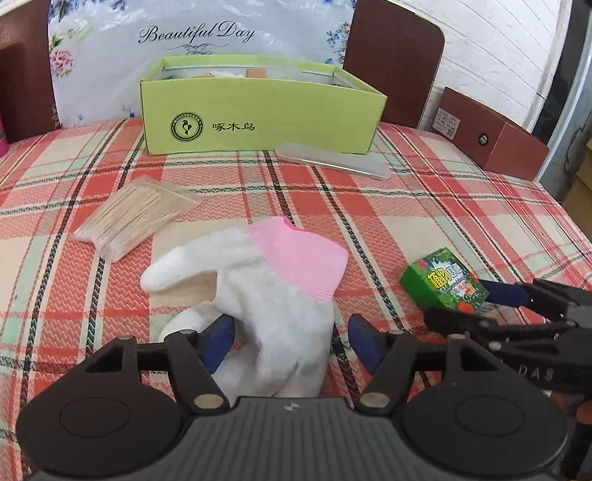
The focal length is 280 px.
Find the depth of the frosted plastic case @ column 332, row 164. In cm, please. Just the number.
31.3
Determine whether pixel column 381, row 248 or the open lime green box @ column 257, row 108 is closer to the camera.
pixel column 381, row 248
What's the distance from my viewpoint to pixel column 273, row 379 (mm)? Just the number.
129
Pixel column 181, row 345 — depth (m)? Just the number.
0.084
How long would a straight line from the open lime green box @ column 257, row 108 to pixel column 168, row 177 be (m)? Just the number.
0.116
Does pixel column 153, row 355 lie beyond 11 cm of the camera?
no
